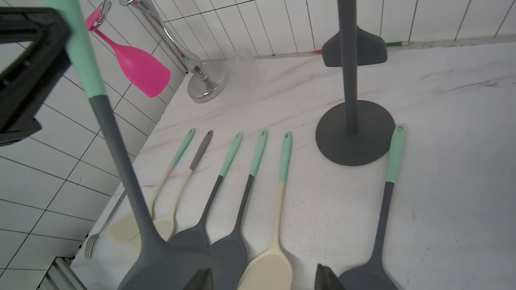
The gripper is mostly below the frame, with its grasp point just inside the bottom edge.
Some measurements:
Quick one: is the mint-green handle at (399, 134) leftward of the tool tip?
No.
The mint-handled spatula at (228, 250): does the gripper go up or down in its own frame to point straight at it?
Down.
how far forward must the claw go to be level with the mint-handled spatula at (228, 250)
About 21.0 cm.
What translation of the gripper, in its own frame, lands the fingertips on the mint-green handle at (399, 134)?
23.8 cm right, 3.2 cm down, 28.0 cm forward.
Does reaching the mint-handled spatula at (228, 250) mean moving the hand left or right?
Left.
